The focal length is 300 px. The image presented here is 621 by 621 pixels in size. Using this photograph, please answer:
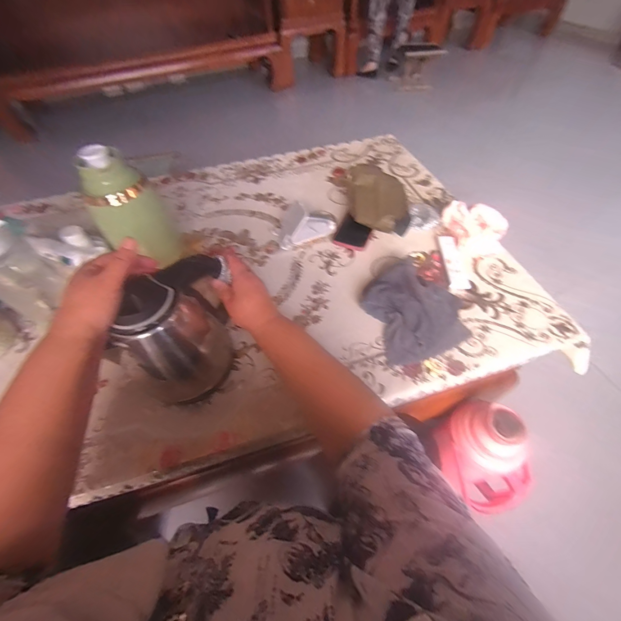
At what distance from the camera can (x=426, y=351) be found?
1.677 feet

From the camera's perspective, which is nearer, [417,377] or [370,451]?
[370,451]

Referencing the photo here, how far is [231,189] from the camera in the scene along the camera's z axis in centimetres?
81.5

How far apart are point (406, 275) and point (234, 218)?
0.447 metres

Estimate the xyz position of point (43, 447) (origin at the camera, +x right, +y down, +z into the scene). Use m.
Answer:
(-0.259, 0.133, 0.288)

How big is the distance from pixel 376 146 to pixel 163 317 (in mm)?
851

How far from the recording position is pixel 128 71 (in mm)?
2015

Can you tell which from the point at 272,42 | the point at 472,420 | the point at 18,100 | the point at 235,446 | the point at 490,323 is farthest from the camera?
the point at 272,42

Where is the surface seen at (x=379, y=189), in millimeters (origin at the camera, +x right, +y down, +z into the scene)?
(157, -277, 679)

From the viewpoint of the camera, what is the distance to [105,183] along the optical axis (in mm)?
508

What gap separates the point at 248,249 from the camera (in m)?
0.674

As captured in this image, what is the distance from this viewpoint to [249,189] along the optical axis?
0.809 meters

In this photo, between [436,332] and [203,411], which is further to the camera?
[436,332]

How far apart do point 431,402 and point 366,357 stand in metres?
0.276

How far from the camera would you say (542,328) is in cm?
53.8

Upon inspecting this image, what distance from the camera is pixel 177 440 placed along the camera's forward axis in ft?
1.467

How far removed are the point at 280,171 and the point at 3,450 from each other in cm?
80.4

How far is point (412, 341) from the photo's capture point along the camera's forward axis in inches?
20.18

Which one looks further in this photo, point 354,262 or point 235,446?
point 354,262

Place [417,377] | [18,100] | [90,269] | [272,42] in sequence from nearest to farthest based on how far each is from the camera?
[90,269]
[417,377]
[18,100]
[272,42]

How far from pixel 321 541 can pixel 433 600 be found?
10.9cm

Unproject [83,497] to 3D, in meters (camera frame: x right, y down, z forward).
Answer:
(-0.314, 0.258, 0.410)

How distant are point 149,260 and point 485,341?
559 millimetres
